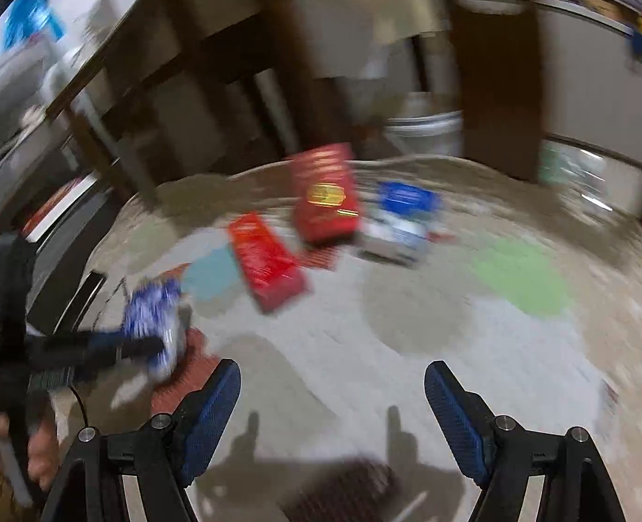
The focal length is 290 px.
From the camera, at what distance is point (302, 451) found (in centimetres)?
14.8

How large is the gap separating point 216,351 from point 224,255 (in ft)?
0.411

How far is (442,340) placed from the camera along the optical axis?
17.2 cm

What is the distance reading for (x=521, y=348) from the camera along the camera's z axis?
147 mm

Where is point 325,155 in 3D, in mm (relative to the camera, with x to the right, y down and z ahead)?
(4, -99, 256)

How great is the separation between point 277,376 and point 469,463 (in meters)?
0.152

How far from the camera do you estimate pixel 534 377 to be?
0.430ft

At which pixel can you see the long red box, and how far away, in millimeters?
(265, 261), 229 millimeters

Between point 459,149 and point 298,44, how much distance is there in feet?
0.573

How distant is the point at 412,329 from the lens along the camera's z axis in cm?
18.5

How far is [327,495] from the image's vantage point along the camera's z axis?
123 millimetres

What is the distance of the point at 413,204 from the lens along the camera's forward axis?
23.6cm

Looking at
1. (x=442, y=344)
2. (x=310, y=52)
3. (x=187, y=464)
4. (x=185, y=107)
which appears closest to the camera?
(x=187, y=464)

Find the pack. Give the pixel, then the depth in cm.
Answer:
[402, 221], 22.7 cm

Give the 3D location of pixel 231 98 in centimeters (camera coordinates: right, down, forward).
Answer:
(-9.5, -17.3, 25.6)

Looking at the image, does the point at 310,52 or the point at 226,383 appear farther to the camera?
the point at 310,52

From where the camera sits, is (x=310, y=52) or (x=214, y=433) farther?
(x=310, y=52)

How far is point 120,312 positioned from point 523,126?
0.494 m

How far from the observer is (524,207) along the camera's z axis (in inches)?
8.62
